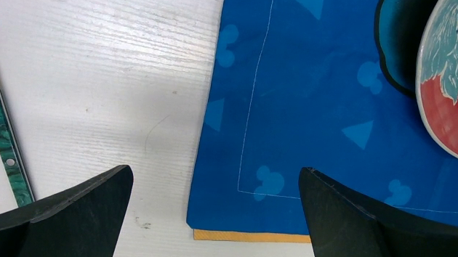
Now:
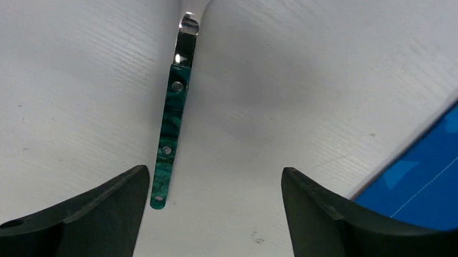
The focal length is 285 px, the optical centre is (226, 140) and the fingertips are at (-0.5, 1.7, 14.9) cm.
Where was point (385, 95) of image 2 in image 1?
[161, 59]
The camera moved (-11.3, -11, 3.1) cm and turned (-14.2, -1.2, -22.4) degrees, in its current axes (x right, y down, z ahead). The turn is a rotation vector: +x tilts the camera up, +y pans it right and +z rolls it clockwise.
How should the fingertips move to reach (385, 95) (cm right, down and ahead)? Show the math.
In image 1: (161, 59)
Lens distortion: small
Without the rotation = (161, 59) rotated by (14.2, 1.2, 22.4) degrees = (214, -44)
Disparity in x = 214 - 385 = -171 px
Pixels from centre = 214 - 226 = -12 px
Depth = (focal length * move right - pixels from centre * move ahead) / disparity = (285 * (-11.3) - (-12) * 3.1) / (-171) = (-3220.5 - (-37.2)) / (-171) = -3183.3 / (-171) = 18.6 cm
Right of the camera = (x - centre x) * depth / focal length = (385 - 226) * 18.6 / 285 = 10.4 cm
Down from the camera = (y - centre y) * depth / focal length = (95 - 140) * 18.6 / 285 = -2.9 cm
Offset = (right, down, depth) - fingertips = (10.4, -2.9, 18.6) - (-0.5, 1.7, 14.9) = (10.9, -4.6, 3.7) cm
Between the fingers? no
